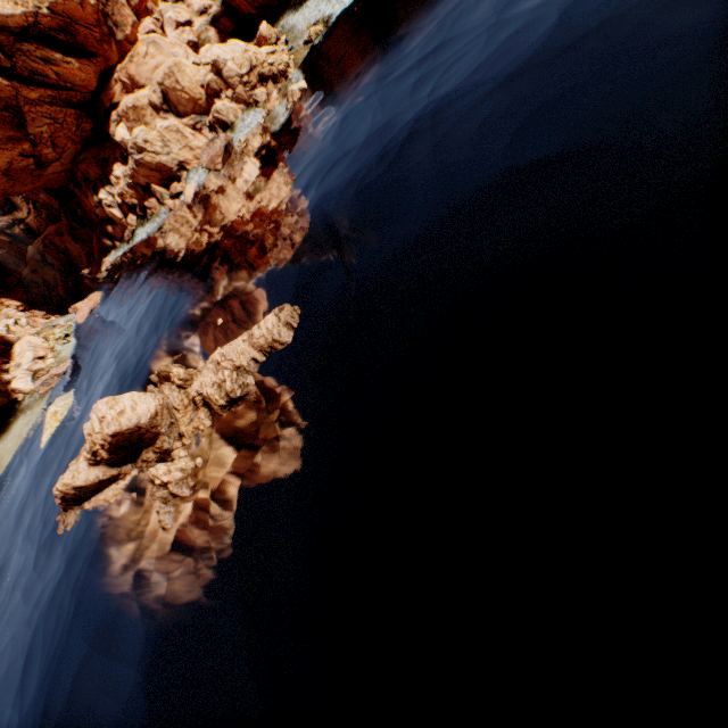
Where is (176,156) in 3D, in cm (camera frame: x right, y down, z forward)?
(-2149, -2385, 4181)

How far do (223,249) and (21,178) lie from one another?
45726 mm

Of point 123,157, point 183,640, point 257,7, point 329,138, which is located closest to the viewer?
point 183,640

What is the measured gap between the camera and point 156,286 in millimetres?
30844

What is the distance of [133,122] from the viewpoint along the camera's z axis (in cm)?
4059

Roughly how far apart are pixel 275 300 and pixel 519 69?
43.1ft

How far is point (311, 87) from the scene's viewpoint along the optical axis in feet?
101

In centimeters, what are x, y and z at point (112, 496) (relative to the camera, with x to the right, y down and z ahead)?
(-1207, 635, 1744)

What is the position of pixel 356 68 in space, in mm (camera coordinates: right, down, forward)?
(-521, -20818, 25672)

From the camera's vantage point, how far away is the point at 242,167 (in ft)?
105

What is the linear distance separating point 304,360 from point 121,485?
39.1ft

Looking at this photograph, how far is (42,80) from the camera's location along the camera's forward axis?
39719 millimetres

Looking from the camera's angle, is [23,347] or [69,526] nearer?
[69,526]

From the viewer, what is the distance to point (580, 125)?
10508 millimetres

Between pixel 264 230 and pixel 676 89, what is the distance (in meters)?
18.8

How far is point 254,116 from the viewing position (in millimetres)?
37875

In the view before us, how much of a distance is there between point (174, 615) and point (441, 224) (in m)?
15.0

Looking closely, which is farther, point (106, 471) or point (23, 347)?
point (23, 347)

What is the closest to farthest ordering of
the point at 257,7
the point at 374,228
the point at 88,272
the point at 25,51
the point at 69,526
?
the point at 374,228 < the point at 69,526 < the point at 25,51 < the point at 257,7 < the point at 88,272

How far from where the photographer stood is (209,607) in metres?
10.4

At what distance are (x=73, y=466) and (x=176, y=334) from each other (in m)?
8.69

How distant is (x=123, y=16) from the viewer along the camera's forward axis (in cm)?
4284

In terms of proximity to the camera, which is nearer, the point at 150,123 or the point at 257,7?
the point at 150,123
